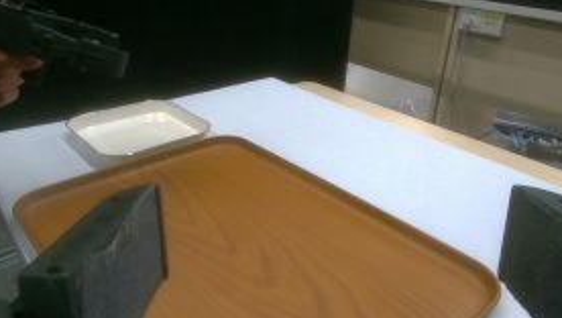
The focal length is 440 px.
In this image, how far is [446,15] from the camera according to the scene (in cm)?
181.2

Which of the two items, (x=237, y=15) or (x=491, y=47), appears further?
(x=491, y=47)

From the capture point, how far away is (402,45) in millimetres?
2032

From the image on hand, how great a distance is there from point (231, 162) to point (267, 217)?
0.122 meters

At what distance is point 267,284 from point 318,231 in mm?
84

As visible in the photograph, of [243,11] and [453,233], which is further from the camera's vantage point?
[243,11]

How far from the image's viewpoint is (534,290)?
91 millimetres

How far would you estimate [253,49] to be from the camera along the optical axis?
138.5 centimetres

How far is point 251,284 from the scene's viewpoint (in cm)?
34.3

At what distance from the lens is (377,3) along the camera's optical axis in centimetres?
206.2

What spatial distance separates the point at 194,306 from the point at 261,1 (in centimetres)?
118.0

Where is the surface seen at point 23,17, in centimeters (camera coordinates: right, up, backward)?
(-20.6, 11.3, -36.3)

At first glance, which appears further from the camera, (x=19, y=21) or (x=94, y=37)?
(x=94, y=37)

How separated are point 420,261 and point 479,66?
1584mm

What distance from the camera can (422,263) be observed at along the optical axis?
370 millimetres

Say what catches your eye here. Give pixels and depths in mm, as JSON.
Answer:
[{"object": "dish", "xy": [133, 127], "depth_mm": 622}, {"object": "tray", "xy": [269, 237], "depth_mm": 397}]

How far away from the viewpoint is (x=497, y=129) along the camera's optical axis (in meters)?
2.431

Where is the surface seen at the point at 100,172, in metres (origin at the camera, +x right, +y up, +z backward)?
(-0.191, -0.014, -0.475)
